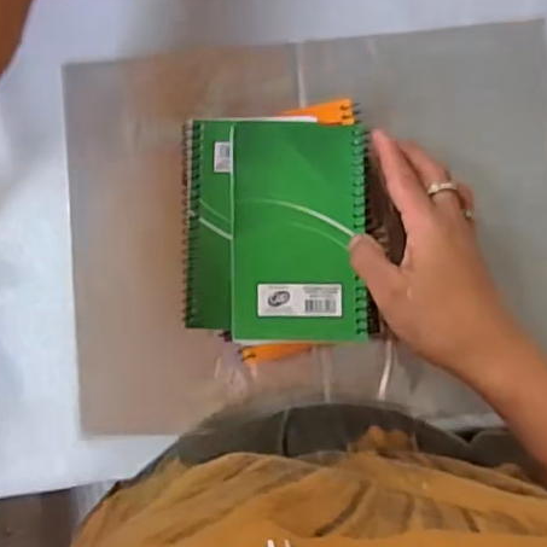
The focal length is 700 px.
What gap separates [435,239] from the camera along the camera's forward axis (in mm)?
382

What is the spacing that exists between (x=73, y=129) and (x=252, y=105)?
12.6 cm

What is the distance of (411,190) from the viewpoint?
403 millimetres

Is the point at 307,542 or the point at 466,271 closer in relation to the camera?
the point at 307,542

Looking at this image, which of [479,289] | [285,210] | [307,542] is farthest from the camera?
[285,210]

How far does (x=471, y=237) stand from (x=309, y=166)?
0.337 ft

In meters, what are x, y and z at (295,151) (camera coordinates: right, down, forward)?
(0.013, -0.076, 0.430)

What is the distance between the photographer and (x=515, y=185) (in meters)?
0.475

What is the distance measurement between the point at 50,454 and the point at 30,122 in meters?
0.223

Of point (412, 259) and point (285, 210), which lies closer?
point (412, 259)

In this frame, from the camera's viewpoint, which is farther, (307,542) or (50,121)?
(50,121)

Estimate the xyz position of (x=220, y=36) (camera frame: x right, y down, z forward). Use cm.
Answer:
(-3.7, -16.8, 47.5)

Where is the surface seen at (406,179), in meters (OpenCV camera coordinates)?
(0.075, -0.055, 0.406)

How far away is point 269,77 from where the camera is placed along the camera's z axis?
472 millimetres

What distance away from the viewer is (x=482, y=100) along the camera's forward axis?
476mm

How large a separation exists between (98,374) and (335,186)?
20.0 centimetres

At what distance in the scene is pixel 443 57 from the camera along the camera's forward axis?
1.552 ft

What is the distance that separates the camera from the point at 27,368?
1.521 feet

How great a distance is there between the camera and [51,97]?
463 mm

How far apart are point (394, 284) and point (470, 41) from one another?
196mm

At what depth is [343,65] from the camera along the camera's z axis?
0.471 metres

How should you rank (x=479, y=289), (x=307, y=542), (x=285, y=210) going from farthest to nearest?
(x=285, y=210)
(x=479, y=289)
(x=307, y=542)

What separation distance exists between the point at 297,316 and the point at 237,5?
218 mm
